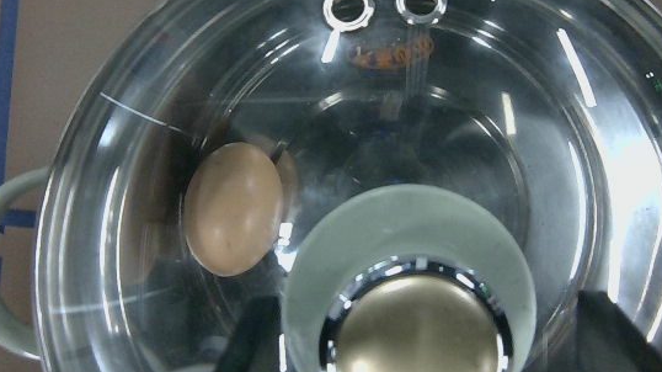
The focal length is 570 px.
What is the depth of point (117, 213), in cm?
20.2
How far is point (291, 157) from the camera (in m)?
0.272
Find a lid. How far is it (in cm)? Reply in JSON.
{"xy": [357, 54], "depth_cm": 25.7}
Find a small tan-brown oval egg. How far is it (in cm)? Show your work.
Location: (234, 194)
Edges: (233, 144), (233, 275)
Size in the image = 275 - 144 = 131 px
True size ≈ 5.8 cm
Distance from the camera = focal length * true size / size in the image = 570 * 5.8 / 131 = 25.2 cm
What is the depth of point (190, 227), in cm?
24.1
